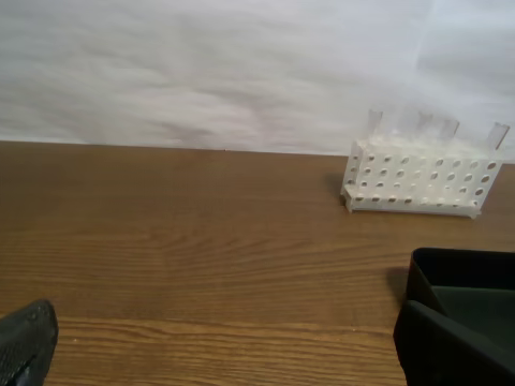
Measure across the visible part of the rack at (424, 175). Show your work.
Real span ≈ 18.2 cm
Edge pixels: (348, 160), (497, 174)
Span in the image = √((497 - 348)² + (174 - 160)²) = 150 px
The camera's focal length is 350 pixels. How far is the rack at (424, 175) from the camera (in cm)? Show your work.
Distance from the camera = focal length × real span / span in the image = 350 × 18.2 / 150 = 42.5 cm
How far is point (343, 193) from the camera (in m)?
0.493
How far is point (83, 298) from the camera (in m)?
0.324
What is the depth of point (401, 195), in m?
0.455
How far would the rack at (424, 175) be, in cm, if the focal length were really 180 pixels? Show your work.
Distance from the camera = focal length × real span / span in the image = 180 × 18.2 / 150 = 21.8 cm
